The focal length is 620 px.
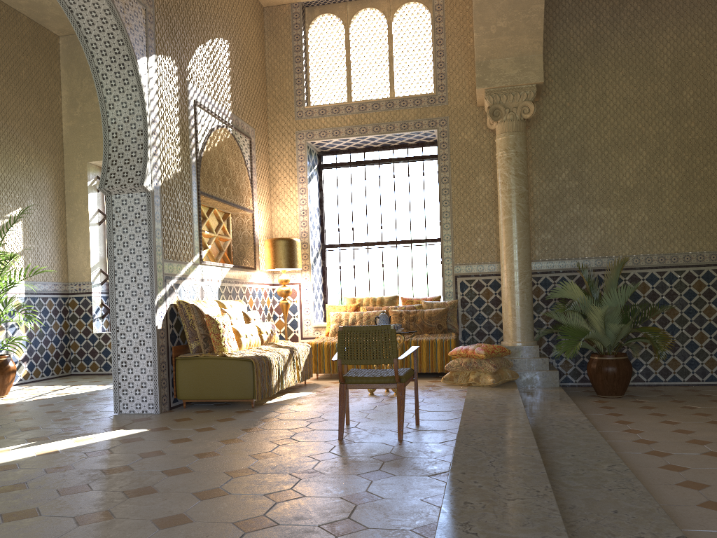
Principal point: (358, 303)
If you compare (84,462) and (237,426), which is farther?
(237,426)

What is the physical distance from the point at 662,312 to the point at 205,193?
8781mm

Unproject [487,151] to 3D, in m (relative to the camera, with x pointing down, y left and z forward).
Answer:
(-3.09, -2.62, 12.59)

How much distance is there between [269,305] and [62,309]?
507 cm

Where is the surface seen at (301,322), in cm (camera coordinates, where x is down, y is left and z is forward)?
(41, 123, 1341)

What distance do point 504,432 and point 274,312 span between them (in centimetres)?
775

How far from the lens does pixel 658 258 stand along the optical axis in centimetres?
1194

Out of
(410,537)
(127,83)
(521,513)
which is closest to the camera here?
(410,537)

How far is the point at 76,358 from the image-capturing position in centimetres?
1455

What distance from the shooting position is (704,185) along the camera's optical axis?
1177 centimetres

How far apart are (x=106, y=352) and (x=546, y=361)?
9770 mm

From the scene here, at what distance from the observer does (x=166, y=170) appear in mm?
9131

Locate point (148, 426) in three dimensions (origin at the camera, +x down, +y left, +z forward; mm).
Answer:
(1537, 2623, 7729)

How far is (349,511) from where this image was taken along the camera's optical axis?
4288 millimetres

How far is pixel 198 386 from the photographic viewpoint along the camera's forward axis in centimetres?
891

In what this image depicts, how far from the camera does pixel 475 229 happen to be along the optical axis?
12651 millimetres

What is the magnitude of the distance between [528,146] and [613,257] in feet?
9.10

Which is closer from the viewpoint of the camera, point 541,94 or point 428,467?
point 428,467

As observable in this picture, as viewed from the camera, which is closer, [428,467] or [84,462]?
[428,467]

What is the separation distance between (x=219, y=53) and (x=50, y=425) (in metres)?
6.97

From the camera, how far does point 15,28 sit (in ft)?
43.3

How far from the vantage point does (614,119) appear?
1210cm

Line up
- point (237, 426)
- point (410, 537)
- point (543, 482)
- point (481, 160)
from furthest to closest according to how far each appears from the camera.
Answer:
point (481, 160), point (237, 426), point (543, 482), point (410, 537)
